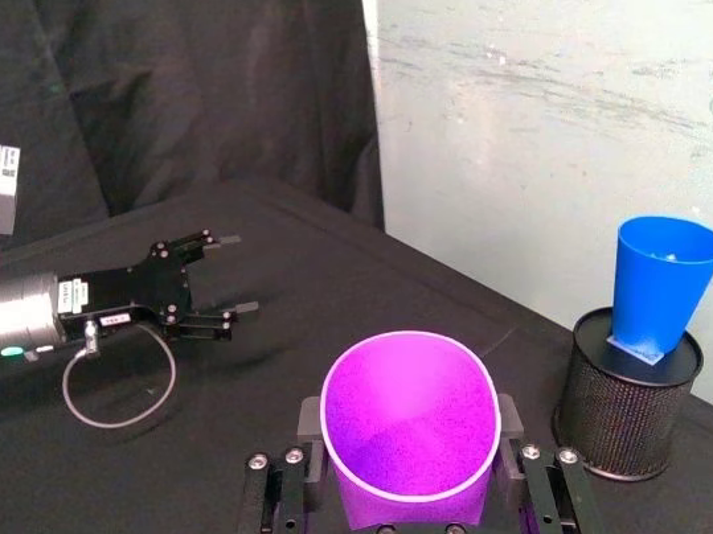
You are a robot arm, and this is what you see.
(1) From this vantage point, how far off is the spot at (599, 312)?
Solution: 15.6 inches.
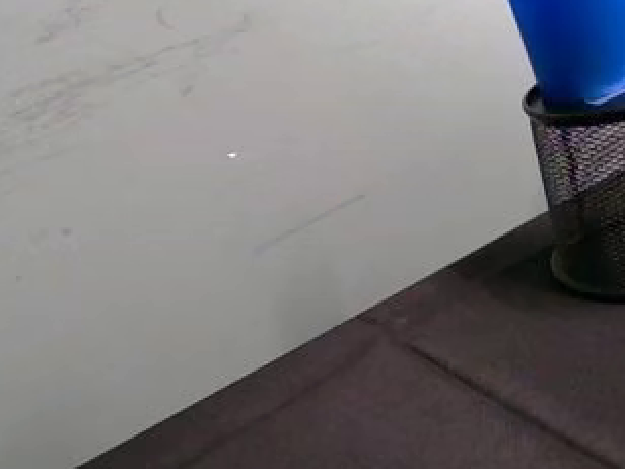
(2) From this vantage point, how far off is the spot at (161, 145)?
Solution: 26.3 inches.
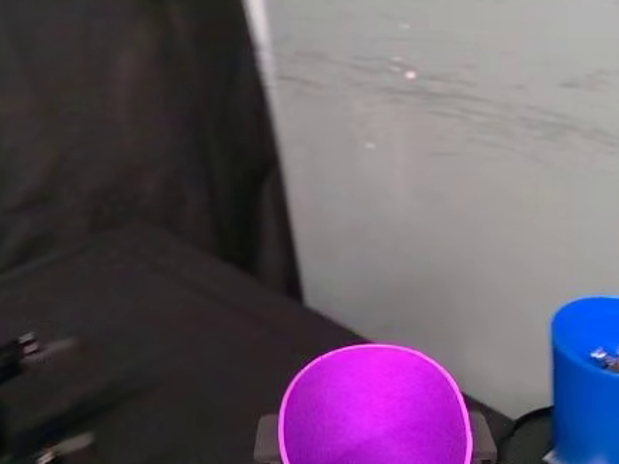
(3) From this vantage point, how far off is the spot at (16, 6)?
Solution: 27.2 inches.
